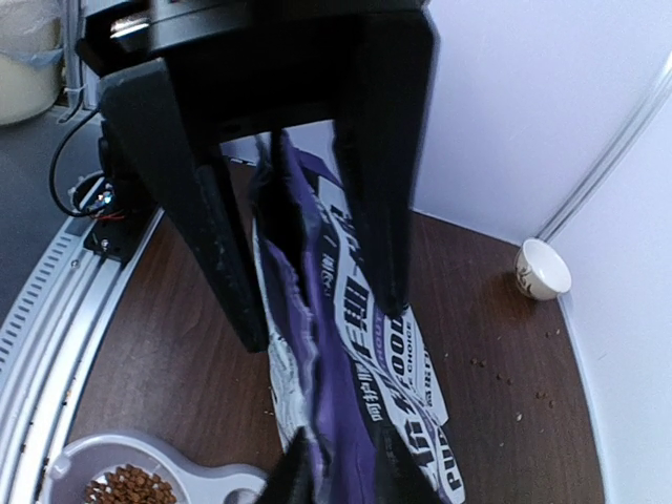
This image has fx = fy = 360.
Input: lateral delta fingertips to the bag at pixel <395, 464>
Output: 1.1 cm to the right
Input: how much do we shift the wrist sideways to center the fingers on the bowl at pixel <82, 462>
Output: 22.1 cm to the left
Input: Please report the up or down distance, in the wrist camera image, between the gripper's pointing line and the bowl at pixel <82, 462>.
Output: 16.2 cm down
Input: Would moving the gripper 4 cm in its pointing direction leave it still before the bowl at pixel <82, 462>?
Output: yep
